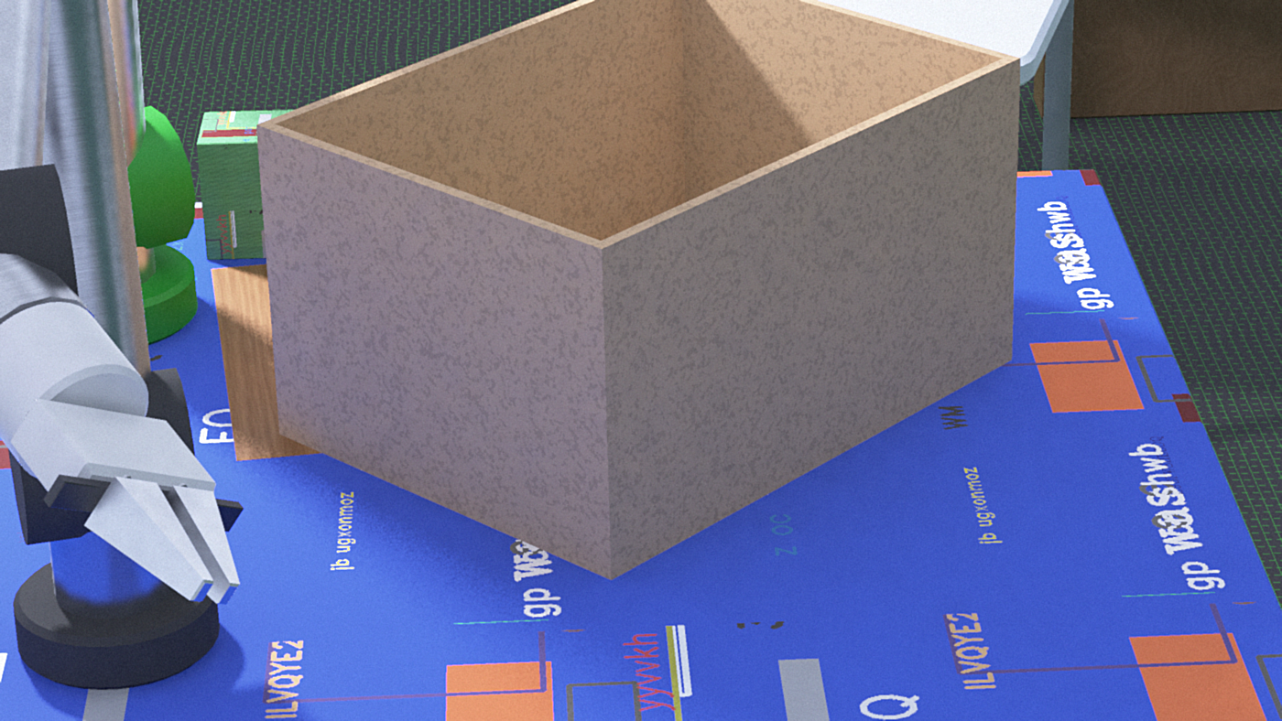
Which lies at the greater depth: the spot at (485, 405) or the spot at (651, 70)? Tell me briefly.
The spot at (651, 70), it's more distant.
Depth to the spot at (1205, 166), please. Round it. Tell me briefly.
4.2 metres or so.
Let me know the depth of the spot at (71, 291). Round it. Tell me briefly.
Roughly 1.6 metres from the viewpoint.
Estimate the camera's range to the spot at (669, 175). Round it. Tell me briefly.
The spot at (669, 175) sits about 2.5 metres away.
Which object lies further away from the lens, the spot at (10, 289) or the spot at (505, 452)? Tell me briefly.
It would be the spot at (505, 452).
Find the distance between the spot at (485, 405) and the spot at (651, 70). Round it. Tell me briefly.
I get 0.4 metres.
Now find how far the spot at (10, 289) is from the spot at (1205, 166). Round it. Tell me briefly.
2.8 metres or so.
